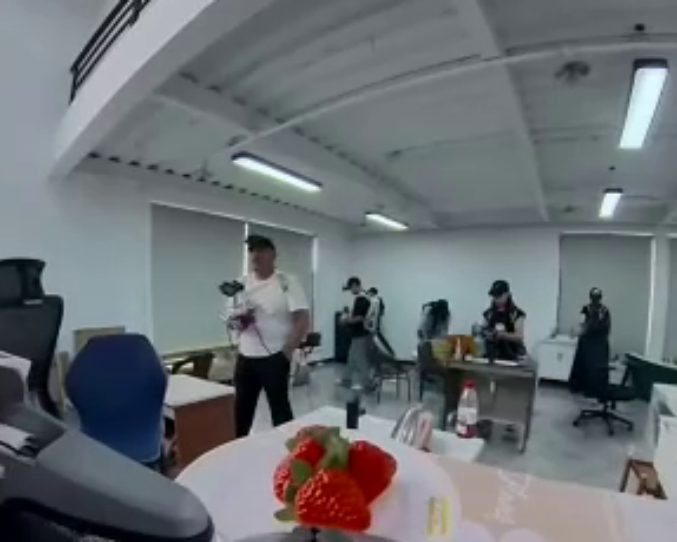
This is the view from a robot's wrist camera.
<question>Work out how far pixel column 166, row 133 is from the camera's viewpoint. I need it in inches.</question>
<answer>127.4</answer>
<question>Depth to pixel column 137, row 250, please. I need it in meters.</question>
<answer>3.861</answer>
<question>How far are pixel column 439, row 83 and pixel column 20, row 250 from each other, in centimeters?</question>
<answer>406.4</answer>
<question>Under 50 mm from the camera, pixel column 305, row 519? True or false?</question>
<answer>False.</answer>
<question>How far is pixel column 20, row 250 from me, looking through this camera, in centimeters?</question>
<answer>285.4</answer>
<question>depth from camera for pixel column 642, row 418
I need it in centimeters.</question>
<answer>328.2</answer>
